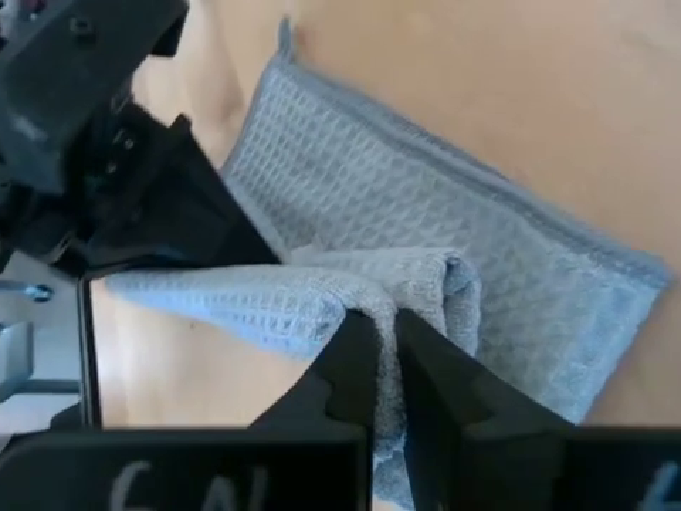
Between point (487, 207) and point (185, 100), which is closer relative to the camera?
point (487, 207)

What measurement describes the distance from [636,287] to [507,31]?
0.294 ft

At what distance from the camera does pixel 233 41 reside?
27.0 cm

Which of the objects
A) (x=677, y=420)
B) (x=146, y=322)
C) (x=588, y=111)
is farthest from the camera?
(x=146, y=322)

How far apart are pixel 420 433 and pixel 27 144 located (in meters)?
0.113

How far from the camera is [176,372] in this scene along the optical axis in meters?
0.264

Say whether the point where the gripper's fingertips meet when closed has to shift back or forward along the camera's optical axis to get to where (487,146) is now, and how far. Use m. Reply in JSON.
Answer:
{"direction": "forward", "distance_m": 0.037}

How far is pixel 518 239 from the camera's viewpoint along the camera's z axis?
0.425ft

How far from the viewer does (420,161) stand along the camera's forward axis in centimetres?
15.6

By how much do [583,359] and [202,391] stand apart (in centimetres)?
19.1

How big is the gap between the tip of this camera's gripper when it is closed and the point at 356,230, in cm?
6.8

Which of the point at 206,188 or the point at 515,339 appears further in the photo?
the point at 206,188

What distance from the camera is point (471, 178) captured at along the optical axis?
141mm

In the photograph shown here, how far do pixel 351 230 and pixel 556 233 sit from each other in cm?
7.4

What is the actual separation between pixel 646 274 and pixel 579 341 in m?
0.023

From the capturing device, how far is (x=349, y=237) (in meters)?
0.173

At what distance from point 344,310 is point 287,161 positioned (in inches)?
4.45

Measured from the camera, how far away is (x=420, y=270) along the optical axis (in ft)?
0.368

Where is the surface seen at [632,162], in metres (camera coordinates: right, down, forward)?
(0.075, -0.024, 0.116)

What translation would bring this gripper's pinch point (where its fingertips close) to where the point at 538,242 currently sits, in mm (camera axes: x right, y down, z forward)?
(42, -23, 17)

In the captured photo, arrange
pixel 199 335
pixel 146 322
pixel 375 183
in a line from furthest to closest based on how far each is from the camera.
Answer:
1. pixel 146 322
2. pixel 199 335
3. pixel 375 183

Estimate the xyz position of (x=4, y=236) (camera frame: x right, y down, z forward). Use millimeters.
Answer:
(-124, -7, 171)

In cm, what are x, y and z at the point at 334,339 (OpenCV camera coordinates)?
(-0.1, 1.6, 8.6)

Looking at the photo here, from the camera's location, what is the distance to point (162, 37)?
132mm

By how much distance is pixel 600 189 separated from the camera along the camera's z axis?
120 mm

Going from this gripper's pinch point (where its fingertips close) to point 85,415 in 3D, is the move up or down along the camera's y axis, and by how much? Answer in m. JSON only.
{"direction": "down", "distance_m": 0.101}

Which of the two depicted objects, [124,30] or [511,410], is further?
[124,30]
